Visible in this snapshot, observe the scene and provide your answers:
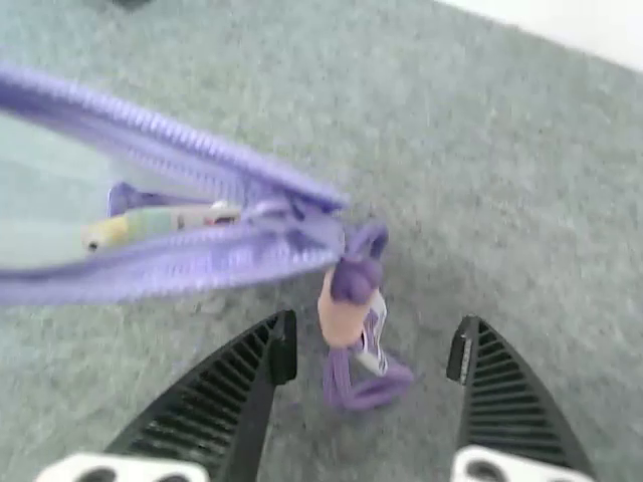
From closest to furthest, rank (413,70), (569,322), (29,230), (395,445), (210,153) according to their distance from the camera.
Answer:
(210,153) → (395,445) → (569,322) → (29,230) → (413,70)

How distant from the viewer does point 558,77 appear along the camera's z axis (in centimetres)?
34.2

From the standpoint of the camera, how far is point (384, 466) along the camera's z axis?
0.22m

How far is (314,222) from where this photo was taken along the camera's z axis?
101 millimetres

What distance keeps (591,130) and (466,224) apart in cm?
12.1

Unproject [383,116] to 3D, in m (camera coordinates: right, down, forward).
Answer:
(0.038, -0.091, 0.330)

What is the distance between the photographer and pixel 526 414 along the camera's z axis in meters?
0.09

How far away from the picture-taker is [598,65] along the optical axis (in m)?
0.35

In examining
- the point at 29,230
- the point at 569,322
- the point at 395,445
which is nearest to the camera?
the point at 395,445

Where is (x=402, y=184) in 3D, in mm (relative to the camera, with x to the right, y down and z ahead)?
(47, -38, 299)

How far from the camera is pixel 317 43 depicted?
14.65 inches

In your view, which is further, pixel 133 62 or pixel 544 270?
pixel 133 62

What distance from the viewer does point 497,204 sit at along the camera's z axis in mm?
288

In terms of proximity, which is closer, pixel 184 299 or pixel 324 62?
pixel 184 299

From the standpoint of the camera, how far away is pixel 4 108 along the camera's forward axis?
0.10m

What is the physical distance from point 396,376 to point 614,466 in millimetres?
108

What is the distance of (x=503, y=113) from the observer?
12.84 inches

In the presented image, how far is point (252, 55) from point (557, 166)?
24.5 cm

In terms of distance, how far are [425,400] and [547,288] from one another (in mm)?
96

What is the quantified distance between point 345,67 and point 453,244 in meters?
0.17

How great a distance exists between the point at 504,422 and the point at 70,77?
403 millimetres

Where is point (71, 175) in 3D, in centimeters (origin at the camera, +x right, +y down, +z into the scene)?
(-17.8, -4.6, 31.3)
